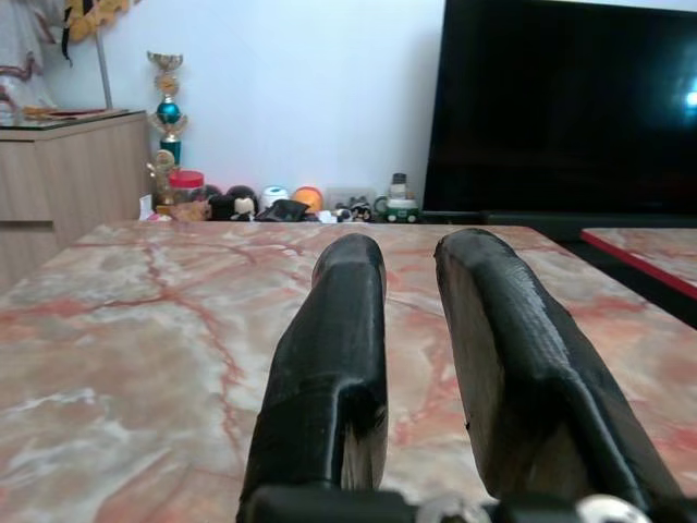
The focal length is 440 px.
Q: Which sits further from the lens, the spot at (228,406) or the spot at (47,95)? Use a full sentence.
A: Looking at the spot at (47,95) and the spot at (228,406), the one further back is the spot at (47,95).
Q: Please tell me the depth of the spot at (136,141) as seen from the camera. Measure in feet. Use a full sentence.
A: The distance from the camera to the spot at (136,141) is 4.0 feet.
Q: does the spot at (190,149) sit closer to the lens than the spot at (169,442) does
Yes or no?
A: no
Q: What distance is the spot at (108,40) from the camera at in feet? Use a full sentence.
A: The spot at (108,40) appears at a camera distance of 4.0 feet.
